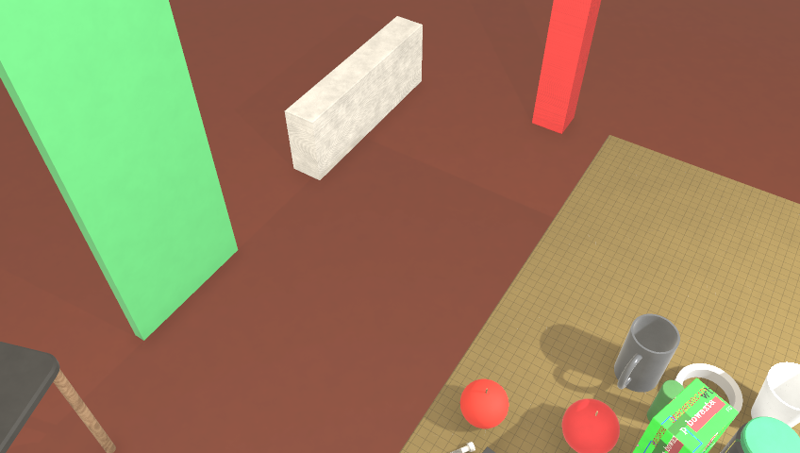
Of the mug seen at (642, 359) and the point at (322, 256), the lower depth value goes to the mug seen at (642, 359).
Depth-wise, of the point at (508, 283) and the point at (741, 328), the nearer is the point at (741, 328).
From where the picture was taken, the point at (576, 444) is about 95.4 centimeters away.
